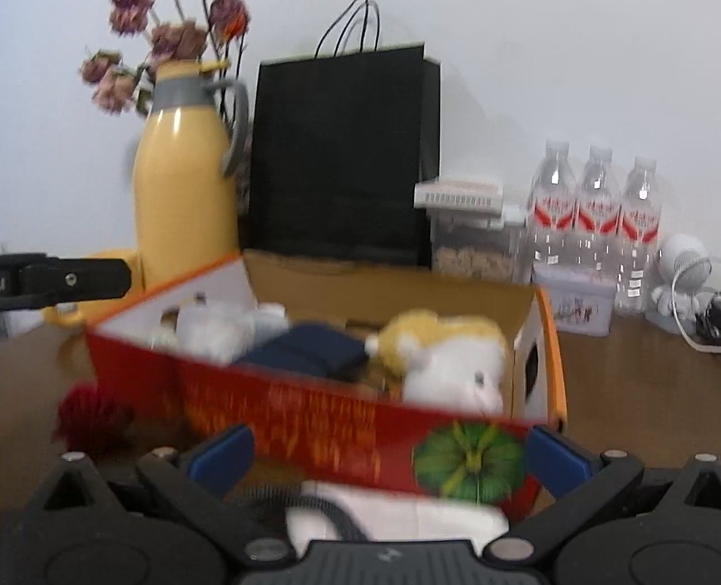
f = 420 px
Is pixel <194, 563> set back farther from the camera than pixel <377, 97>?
no
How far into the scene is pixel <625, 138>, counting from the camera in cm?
46.8 centimetres
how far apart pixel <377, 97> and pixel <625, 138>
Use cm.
34.6 centimetres
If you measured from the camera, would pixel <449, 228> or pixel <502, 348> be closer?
pixel <502, 348>
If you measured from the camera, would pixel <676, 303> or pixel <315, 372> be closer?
pixel <315, 372>
